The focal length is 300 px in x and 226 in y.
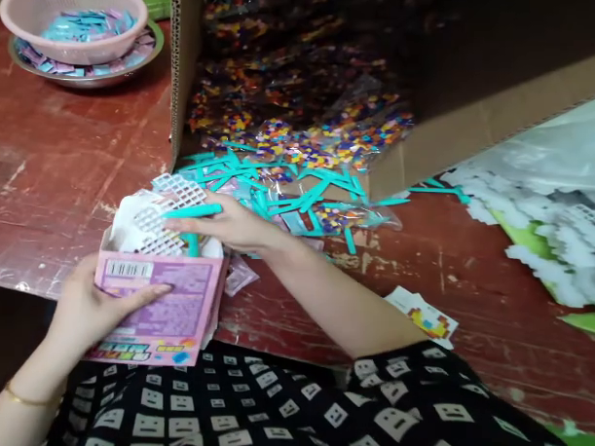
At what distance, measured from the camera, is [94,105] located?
485mm

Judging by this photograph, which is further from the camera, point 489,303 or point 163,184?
point 489,303

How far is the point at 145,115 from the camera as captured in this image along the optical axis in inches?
20.10

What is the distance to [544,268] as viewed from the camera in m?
0.619

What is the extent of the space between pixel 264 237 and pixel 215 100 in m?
0.392

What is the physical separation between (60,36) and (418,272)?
2.786 feet

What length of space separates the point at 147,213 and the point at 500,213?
587 millimetres

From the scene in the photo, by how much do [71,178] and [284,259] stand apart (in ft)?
1.310

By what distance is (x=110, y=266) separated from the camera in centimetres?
27.0

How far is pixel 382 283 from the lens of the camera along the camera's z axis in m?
0.552

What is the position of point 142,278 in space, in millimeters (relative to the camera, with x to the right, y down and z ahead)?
(-155, 78, 289)

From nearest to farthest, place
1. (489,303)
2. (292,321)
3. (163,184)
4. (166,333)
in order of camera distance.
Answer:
(163,184), (166,333), (292,321), (489,303)

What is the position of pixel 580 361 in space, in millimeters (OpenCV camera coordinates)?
(347, 237, 606)

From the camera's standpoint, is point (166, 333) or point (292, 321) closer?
point (166, 333)

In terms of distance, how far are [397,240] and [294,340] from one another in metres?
0.267

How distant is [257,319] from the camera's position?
1.510 feet

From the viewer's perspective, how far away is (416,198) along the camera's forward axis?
0.643 meters

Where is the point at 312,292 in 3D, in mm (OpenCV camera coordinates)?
(8, 91, 345)

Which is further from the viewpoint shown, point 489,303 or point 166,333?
point 489,303

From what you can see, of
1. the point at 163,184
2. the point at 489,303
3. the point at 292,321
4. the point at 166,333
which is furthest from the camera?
the point at 489,303

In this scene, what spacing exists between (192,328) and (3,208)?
1.273ft

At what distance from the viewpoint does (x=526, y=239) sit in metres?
0.643

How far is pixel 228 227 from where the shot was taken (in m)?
0.294
